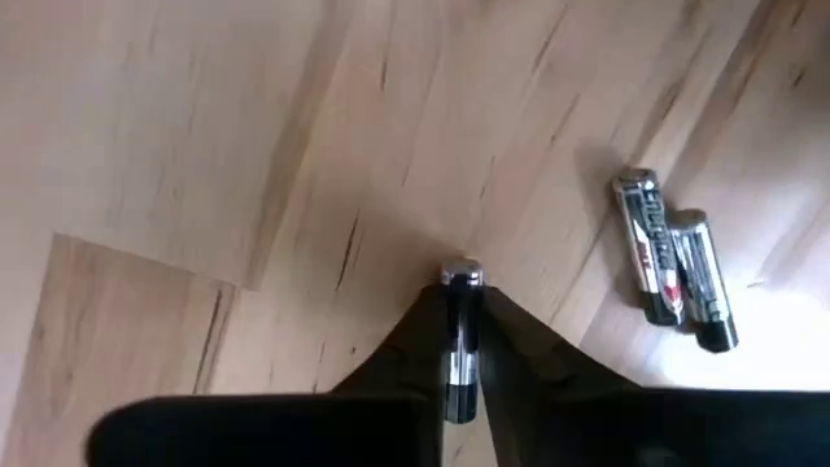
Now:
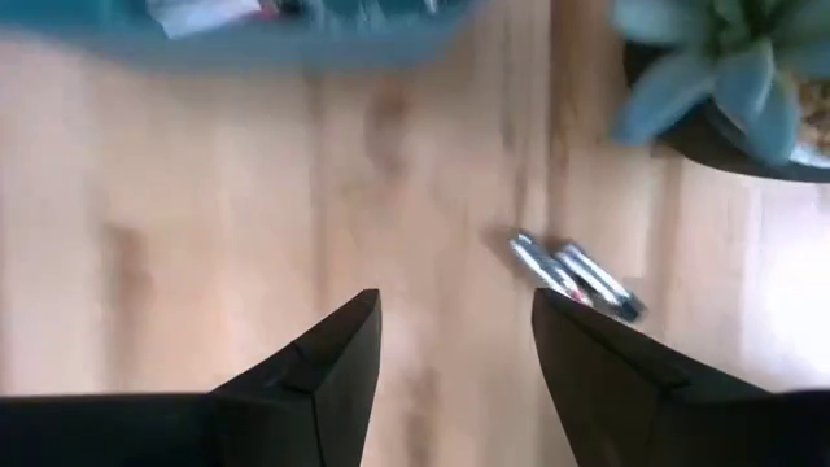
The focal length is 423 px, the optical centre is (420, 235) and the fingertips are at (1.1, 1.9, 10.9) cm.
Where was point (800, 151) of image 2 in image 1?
out of view
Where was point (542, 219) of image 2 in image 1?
[669, 169]
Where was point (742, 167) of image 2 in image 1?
out of view
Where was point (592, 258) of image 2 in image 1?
[713, 248]
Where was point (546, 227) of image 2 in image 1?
[667, 182]
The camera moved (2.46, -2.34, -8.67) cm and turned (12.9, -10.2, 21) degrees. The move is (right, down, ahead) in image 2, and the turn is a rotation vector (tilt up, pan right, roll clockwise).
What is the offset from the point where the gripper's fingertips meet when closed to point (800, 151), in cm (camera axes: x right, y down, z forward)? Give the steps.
Match in image 1: out of view, so can't triangulate
Depth ≈ 11.4 cm
Right of the camera ≈ 10.4 cm
Down from the camera ≈ -2.3 cm
Offset = (right, down, depth) - fingertips = (10.4, -2.3, 11.4) - (1.1, 1.9, 10.9) = (9.3, -4.2, 0.5) cm
Between the fingers? no
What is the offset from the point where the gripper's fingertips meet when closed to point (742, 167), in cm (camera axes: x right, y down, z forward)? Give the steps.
Match in image 1: out of view, so can't triangulate
Depth ≈ 14.1 cm
Right of the camera ≈ 10.9 cm
Down from the camera ≈ -2.3 cm
Offset = (right, down, depth) - fingertips = (10.9, -2.3, 14.1) - (1.1, 1.9, 10.9) = (9.8, -4.2, 3.2) cm
Between the fingers? no
